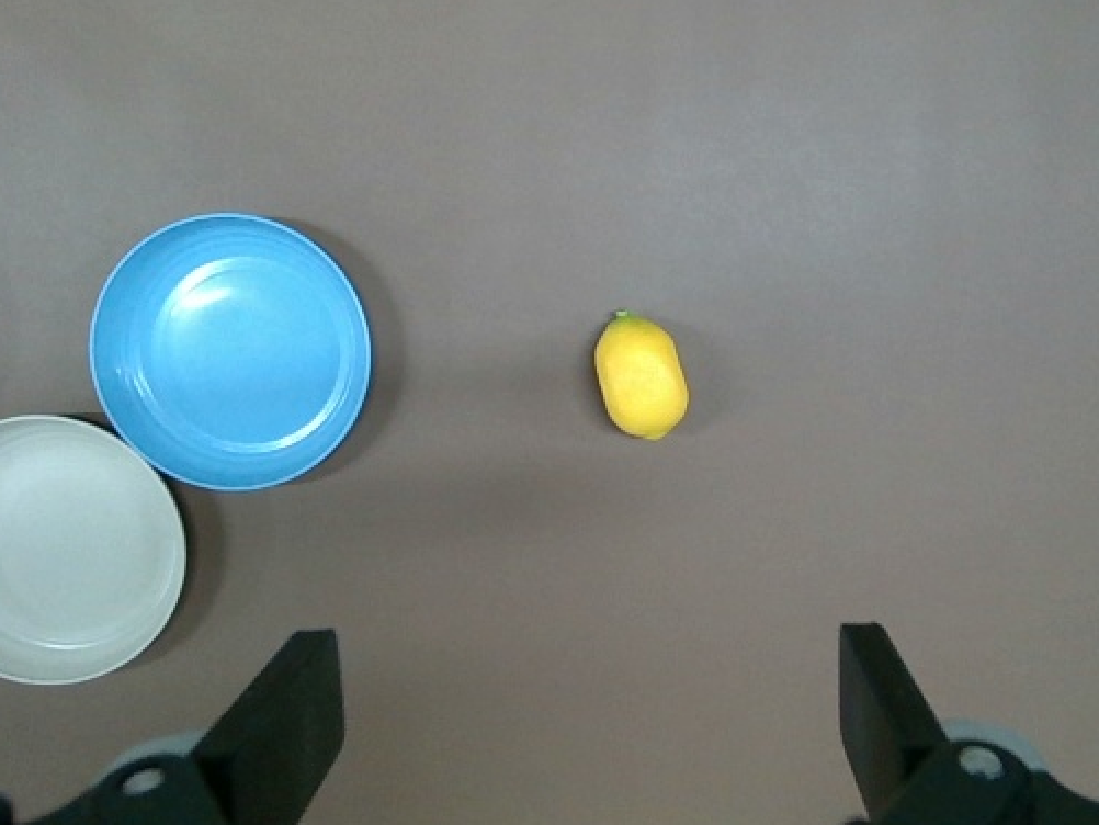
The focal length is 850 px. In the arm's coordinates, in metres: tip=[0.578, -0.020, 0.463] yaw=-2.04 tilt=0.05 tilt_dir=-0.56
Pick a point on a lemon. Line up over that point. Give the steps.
Lemon: pixel (635, 352)
Where the gripper would land: (623, 376)
Error right in the picture ≈ 0.008 m
Error up in the picture ≈ 0.016 m
Picture right, in the arm's axes = (cos(yaw), sin(yaw)) = (cos(-2.04), sin(-2.04)) = (-0.452, -0.892)
Picture up, in the arm's axes = (-sin(yaw), cos(yaw)) = (0.892, -0.452)
Move = error right · picture right + error up · picture up = 0.008 · (-0.452, -0.892) + 0.016 · (0.892, -0.452) = (0.011, -0.014) m
Target = tip + move = (0.578, -0.020) + (0.011, -0.014) = (0.589, -0.034) m
Length of the move = √(0.011² + (-0.014)²) = 0.018 m
Lined up before the move (within 0.02 m)? 0.018 < 0.02, so yes
